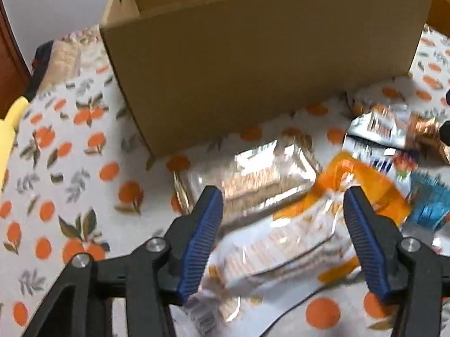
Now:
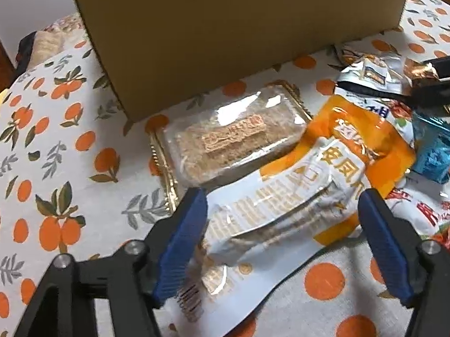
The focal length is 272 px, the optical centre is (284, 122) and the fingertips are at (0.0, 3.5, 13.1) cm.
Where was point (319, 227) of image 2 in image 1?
[322, 269]
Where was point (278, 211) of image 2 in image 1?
[287, 255]
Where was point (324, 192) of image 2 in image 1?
[328, 241]
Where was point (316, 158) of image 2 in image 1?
[323, 210]
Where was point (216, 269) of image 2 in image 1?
[231, 300]
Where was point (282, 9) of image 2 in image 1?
[299, 63]
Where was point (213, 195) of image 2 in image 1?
[231, 237]
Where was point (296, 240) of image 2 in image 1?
[300, 278]
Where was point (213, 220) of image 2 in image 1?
[231, 259]
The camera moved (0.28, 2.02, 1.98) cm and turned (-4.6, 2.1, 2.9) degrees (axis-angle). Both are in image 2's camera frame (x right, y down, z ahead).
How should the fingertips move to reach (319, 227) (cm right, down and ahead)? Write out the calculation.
In image 1: (322, 269)
Lens distortion: too large to triangulate
Estimated depth ≈ 12.8 cm
Right of the camera ≈ 1.8 cm
Down from the camera ≈ 5.3 cm
Offset = (right, down, depth) − fingertips = (1.8, 5.3, 12.8) − (0.0, 3.5, 13.1) = (1.8, 1.8, -0.3) cm
Between the fingers? maybe
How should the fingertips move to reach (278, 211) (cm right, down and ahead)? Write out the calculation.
In image 1: (287, 255)
Lens distortion: too large to triangulate
Estimated depth ≈ 12.2 cm
Right of the camera ≈ -0.3 cm
Down from the camera ≈ 4.2 cm
Offset = (right, down, depth) − fingertips = (-0.3, 4.2, 12.2) − (0.0, 3.5, 13.1) = (-0.3, 0.7, -0.9) cm
Between the fingers? yes
